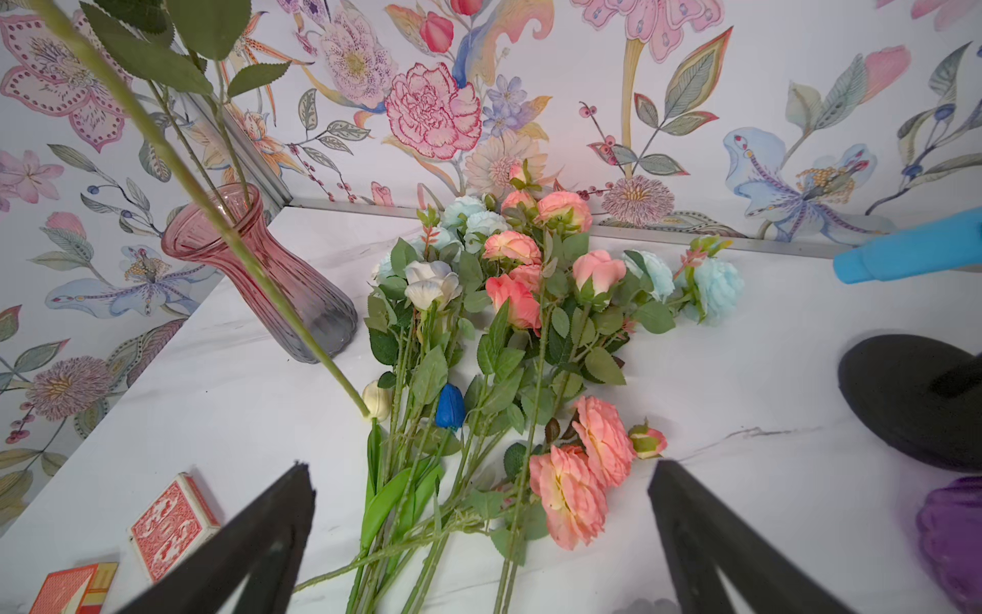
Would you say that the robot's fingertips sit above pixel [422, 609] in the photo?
Yes.

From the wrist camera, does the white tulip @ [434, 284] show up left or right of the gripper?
Left, judging by the image.

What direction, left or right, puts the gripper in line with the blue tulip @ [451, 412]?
Looks like left.

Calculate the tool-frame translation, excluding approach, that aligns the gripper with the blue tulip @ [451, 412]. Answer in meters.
The in-plane displacement from the gripper axis to the blue tulip @ [451, 412] amounts to 0.032 meters to the left and 0.179 meters down.

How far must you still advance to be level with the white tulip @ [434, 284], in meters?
0.295 meters or so.

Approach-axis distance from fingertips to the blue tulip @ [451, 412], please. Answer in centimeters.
21.1 centimeters.

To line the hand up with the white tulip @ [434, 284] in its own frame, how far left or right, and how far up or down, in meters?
Go 0.055 meters to the left and 0.079 meters down.

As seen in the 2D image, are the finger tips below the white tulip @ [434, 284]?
Yes.

